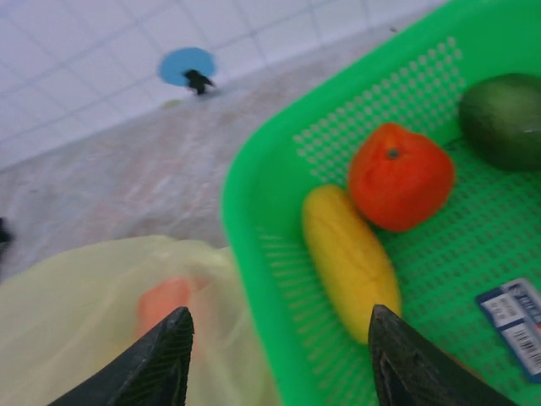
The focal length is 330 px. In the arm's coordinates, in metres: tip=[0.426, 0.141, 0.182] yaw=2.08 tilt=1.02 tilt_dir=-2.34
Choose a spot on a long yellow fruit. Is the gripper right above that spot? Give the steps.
Long yellow fruit: at (350, 263)
Going straight down, the gripper lands at: (382, 360)
Error right in the image ≈ -0.005 m
Error up in the image ≈ 0.057 m
Image right, in the arm's axes = (cos(yaw), sin(yaw)) = (cos(2.08), sin(2.08)) = (-0.487, 0.873)
Image up, in the arm's axes = (-sin(yaw), cos(yaw)) = (-0.873, -0.487)
Move = error right · image right + error up · image up = -0.005 · (-0.487, 0.873) + 0.057 · (-0.873, -0.487) = (-0.047, -0.032) m
Goal = tip + move = (0.426, 0.141) + (-0.047, -0.032) = (0.379, 0.109) m
Length of the move = √((-0.047)² + (-0.032)²) = 0.057 m
Lined up (within 0.02 m)? 0.057 ≥ 0.02, so no
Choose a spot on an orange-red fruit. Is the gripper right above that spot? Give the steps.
Orange-red fruit: at (400, 176)
Going straight down, the gripper lands at: (382, 360)
Error right in the image ≈ 0.037 m
Error up in the image ≈ 0.104 m
Image right, in the arm's axes = (cos(yaw), sin(yaw)) = (cos(2.08), sin(2.08)) = (-0.487, 0.873)
Image up, in the arm's axes = (-sin(yaw), cos(yaw)) = (-0.873, -0.487)
Move = error right · image right + error up · image up = 0.037 · (-0.487, 0.873) + 0.104 · (-0.873, -0.487) = (-0.109, -0.018) m
Goal = tip + move = (0.426, 0.141) + (-0.109, -0.018) = (0.317, 0.123) m
Length of the move = √((-0.109)² + (-0.018)²) = 0.110 m
Lined up (within 0.02 m)? 0.110 ≥ 0.02, so no
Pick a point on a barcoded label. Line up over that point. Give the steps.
Barcoded label: at (516, 326)
Going straight down, the gripper lands at: (382, 360)
Error right in the image ≈ 0.083 m
Error up in the image ≈ 0.018 m
Image right, in the arm's axes = (cos(yaw), sin(yaw)) = (cos(2.08), sin(2.08)) = (-0.487, 0.873)
Image up, in the arm's axes = (-sin(yaw), cos(yaw)) = (-0.873, -0.487)
Move = error right · image right + error up · image up = 0.083 · (-0.487, 0.873) + 0.018 · (-0.873, -0.487) = (-0.056, 0.064) m
Goal = tip + move = (0.426, 0.141) + (-0.056, 0.064) = (0.370, 0.205) m
Length of the move = √((-0.056)² + 0.064²) = 0.085 m
Lined up before the move (within 0.02 m)? 0.085 ≥ 0.02, so no
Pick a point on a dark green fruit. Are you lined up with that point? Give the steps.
Dark green fruit: at (503, 118)
Going straight down, the gripper lands at: (382, 360)
Error right in the image ≈ 0.106 m
Error up in the image ≈ 0.136 m
Image right, in the arm's axes = (cos(yaw), sin(yaw)) = (cos(2.08), sin(2.08)) = (-0.487, 0.873)
Image up, in the arm's axes = (-sin(yaw), cos(yaw)) = (-0.873, -0.487)
Move = error right · image right + error up · image up = 0.106 · (-0.487, 0.873) + 0.136 · (-0.873, -0.487) = (-0.170, 0.026) m
Goal = tip + move = (0.426, 0.141) + (-0.170, 0.026) = (0.256, 0.167) m
Length of the move = √((-0.170)² + 0.026²) = 0.172 m
Lined up (within 0.02 m)? 0.172 ≥ 0.02, so no
